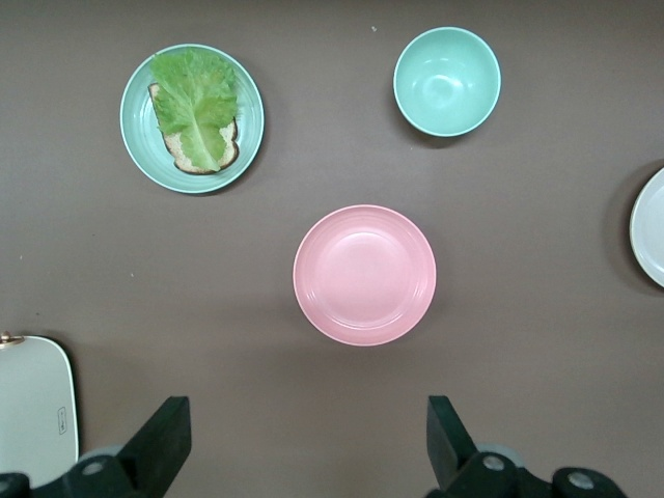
[request] Sorting detections by x descending, would the blue plate at pixel (141, 135) come before or after an object sitting exactly at the image centre?
[reply] After.
[request] Where would you grab the pale green bowl at pixel (448, 70), its left or right side, to pull it out toward the nearest side edge of the image?
[reply] Right.
